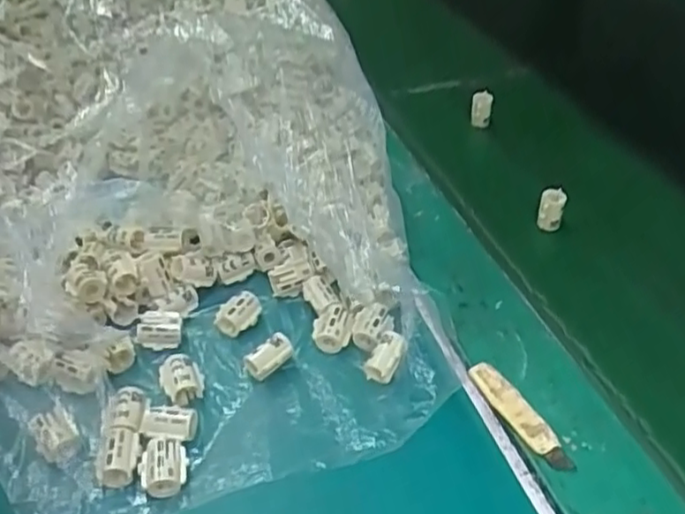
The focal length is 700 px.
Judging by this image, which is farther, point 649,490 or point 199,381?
point 199,381

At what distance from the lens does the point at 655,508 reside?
0.920ft

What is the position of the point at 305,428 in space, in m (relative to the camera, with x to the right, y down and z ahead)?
(-0.016, 0.074, 0.304)

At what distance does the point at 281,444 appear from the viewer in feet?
0.97

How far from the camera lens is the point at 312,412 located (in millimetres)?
314

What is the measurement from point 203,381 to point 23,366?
88 mm

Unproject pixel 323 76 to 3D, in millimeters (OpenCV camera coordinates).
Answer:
(-12, -111, 434)

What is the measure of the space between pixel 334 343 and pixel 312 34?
193mm

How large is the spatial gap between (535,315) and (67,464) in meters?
0.23

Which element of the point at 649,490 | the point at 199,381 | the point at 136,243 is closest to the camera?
the point at 649,490

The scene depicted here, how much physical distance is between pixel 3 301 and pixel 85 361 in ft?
0.18

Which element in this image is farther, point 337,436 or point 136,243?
point 136,243

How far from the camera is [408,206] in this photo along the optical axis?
0.42 meters

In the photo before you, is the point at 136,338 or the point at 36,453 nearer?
the point at 36,453

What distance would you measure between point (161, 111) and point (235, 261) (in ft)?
0.45

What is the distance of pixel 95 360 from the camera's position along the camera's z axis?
1.113 feet

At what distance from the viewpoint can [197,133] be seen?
45.5cm

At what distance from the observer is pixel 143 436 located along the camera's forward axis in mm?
303

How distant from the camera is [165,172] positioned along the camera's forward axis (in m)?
0.44

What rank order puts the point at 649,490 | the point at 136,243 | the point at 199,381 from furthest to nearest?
the point at 136,243 > the point at 199,381 > the point at 649,490

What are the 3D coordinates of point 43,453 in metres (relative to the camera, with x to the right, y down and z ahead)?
(-0.129, 0.085, 0.303)

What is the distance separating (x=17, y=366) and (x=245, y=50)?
0.18 m

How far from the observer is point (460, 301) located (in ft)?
1.20
